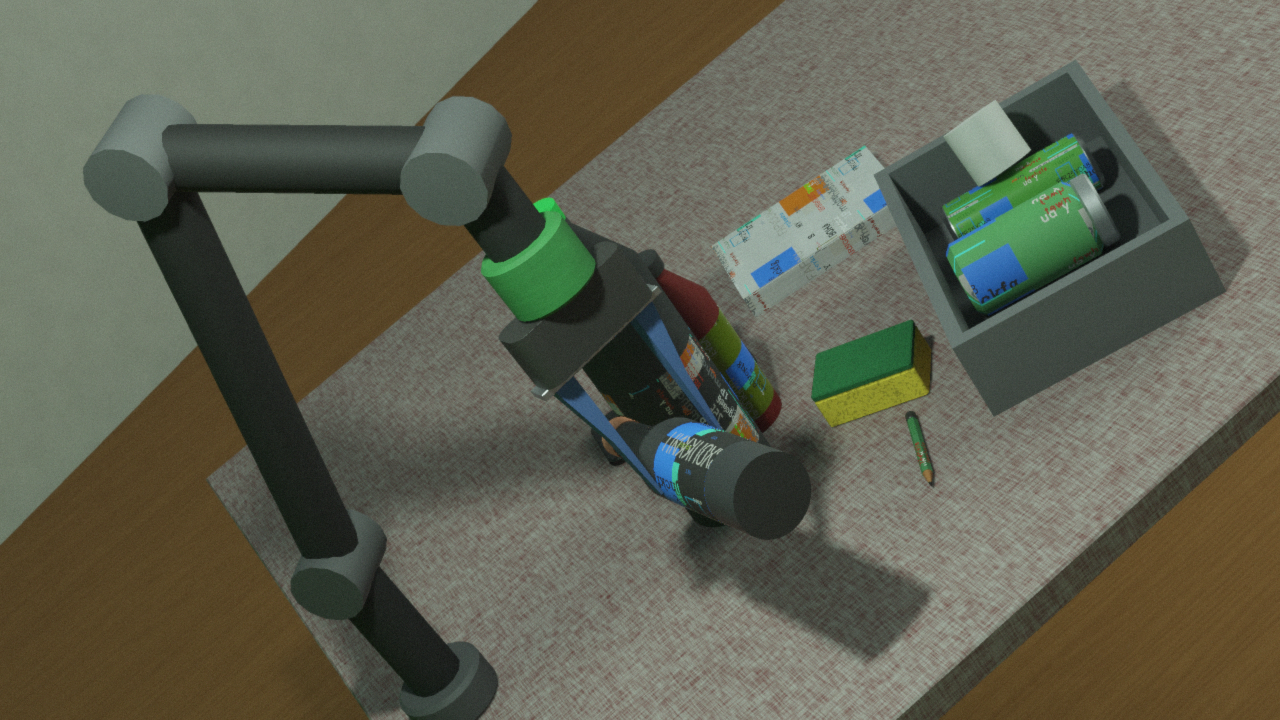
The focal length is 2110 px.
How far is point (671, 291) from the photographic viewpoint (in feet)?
5.67

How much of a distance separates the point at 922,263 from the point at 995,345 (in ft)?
0.43

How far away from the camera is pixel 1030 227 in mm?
1691

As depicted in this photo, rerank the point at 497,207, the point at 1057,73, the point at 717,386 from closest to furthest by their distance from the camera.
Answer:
the point at 497,207, the point at 717,386, the point at 1057,73

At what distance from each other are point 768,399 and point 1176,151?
40.2 cm

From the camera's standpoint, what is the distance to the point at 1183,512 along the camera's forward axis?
256.7 centimetres

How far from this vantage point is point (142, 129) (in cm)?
139.0

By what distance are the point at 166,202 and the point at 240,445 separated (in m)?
2.73

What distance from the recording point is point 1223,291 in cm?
160.6

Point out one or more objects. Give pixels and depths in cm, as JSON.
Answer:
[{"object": "jar", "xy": [1032, 244], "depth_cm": 168.9}, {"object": "book", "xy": [806, 232], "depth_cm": 195.4}]

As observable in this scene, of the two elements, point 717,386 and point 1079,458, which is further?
point 717,386

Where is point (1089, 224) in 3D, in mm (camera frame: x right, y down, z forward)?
(359, -108, 1683)

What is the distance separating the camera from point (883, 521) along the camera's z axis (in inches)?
63.78

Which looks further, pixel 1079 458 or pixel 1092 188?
pixel 1092 188

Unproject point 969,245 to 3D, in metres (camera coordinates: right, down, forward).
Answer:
(0.267, -0.093, 1.708)

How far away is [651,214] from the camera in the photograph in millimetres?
2195

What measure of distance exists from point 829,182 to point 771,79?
31.2 centimetres

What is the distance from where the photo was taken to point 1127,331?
161.5cm
